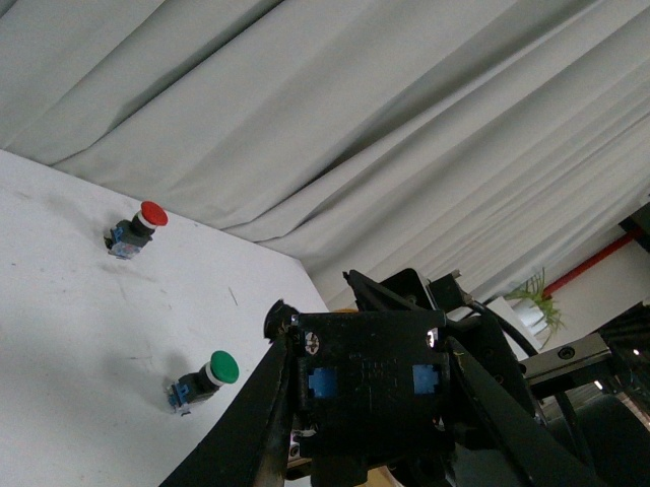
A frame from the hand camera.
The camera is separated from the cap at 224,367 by 0.429 metres.
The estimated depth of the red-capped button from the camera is 0.498 metres.
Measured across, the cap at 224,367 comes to 0.037 metres.
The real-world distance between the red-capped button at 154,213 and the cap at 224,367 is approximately 0.211 metres.
